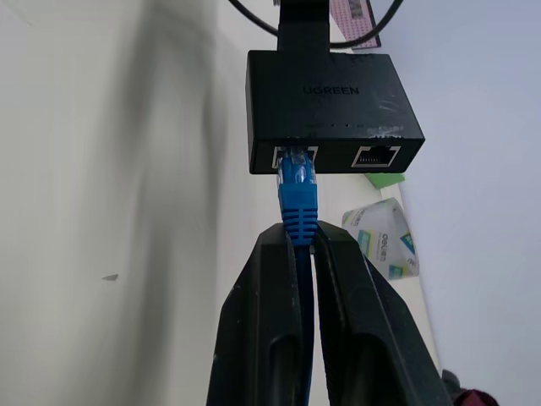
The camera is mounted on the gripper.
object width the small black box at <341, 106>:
2.1 in
